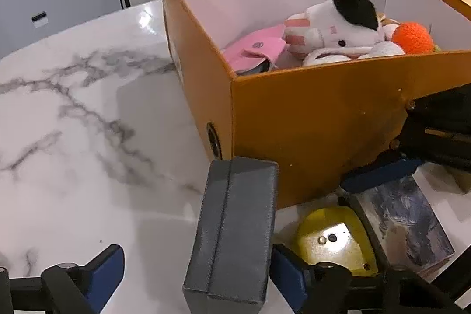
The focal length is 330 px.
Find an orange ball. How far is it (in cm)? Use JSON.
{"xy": [414, 37], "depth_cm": 21.6}
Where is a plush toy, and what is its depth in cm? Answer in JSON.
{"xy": [342, 24], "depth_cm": 24.4}
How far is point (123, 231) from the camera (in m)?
0.23
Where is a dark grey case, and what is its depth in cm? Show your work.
Location: (233, 243)
Endpoints: (195, 237), (271, 250)
Size in the image = sqrt((271 - 195)^2 + (250 - 237)^2) = 77 px
Actual size: about 3.3 cm
Depth = focal length * actual size / size in the image = 330 * 3.3 / 77 = 14.1 cm
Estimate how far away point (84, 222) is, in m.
0.23
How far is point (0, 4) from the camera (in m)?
1.30
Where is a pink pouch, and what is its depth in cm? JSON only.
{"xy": [255, 48], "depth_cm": 26.9}
